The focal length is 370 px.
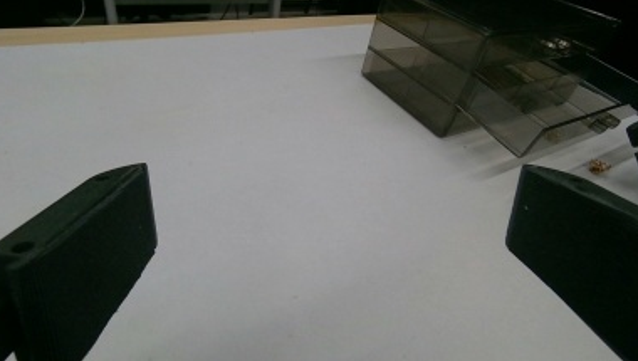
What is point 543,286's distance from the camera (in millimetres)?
241

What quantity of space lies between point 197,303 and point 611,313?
6.72 inches

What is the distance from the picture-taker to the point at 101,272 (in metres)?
0.07

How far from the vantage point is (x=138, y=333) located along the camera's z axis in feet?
0.56

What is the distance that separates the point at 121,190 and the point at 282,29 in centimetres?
46.9

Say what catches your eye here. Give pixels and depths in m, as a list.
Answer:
- box [470, 54]: 0.309 m
- trinket [598, 167]: 0.365 m

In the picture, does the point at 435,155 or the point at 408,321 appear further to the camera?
the point at 435,155

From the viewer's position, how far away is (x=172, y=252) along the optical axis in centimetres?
20.6

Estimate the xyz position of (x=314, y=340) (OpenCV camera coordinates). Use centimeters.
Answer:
(-0.2, 8.1, 18.6)

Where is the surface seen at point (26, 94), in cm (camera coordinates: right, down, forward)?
(-23.9, -7.0, 28.5)

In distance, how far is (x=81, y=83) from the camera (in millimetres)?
313

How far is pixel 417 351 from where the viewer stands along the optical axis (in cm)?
19.1

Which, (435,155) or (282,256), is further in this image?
(435,155)

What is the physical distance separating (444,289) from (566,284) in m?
0.15

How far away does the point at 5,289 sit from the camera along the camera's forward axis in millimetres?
52

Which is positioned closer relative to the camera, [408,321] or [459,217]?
[408,321]

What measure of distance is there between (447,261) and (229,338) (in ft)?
0.48

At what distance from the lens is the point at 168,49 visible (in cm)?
39.1
